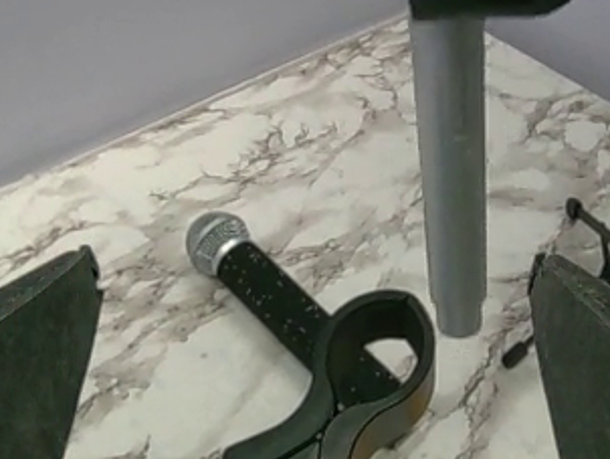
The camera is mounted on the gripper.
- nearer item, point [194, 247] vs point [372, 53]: Point [194, 247].
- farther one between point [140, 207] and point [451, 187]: Point [140, 207].
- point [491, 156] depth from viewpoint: 0.762m.
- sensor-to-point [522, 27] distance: 0.917m.
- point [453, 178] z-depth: 0.379m.
